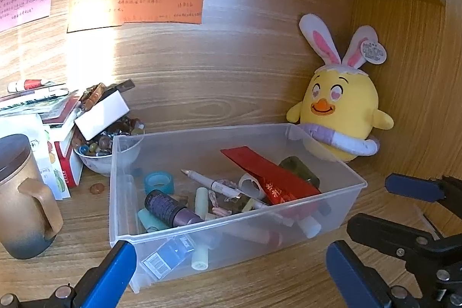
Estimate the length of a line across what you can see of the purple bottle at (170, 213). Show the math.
True size ≈ 2.5 cm
Edges: (164, 223), (179, 202)
Size in the image = √((179 - 164)² + (223 - 202)²) = 26 px
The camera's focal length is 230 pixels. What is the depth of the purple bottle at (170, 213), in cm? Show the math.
Depth = focal length × true size / size in the image = 230 × 2.5 / 26 = 22.1 cm
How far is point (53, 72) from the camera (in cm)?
25.3
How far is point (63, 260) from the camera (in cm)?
19.0
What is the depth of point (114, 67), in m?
0.296
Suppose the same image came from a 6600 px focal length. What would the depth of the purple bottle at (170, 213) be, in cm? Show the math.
Depth = focal length × true size / size in the image = 6600 × 2.5 / 26 = 634.6 cm
